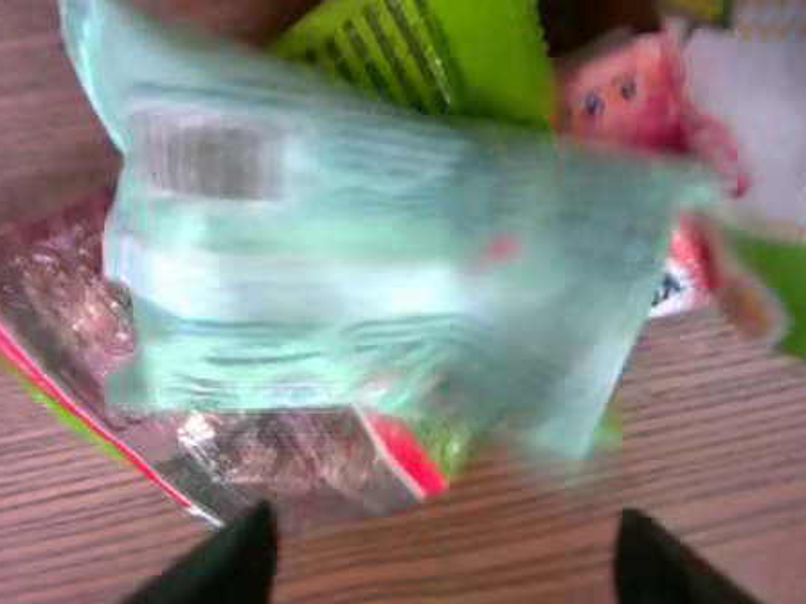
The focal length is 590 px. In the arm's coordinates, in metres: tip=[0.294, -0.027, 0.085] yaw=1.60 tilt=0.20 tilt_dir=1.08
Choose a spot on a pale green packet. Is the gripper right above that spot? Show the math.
Pale green packet: pixel (398, 270)
Going straight down, the gripper lands at: (413, 389)
Offset right in the picture ≈ -0.002 m
Offset up in the picture ≈ 0.028 m
Picture right, in the arm's axes = (cos(yaw), sin(yaw)) = (cos(1.60), sin(1.60)) = (-0.029, 1.000)
Picture up, in the arm's axes = (-sin(yaw), cos(yaw)) = (-1.000, -0.029)
Move = offset right * picture right + offset up * picture up = -0.002 * (-0.029, 1.000) + 0.028 * (-1.000, -0.029) = (-0.028, -0.003) m
New position = tip + move = (0.294, -0.027) + (-0.028, -0.003) = (0.266, -0.030) m
Length of the move = sqrt((-0.028)^2 + (-0.003)^2) = 0.028 m
Lined up (within 0.02 m)? 0.028 >= 0.02, so no
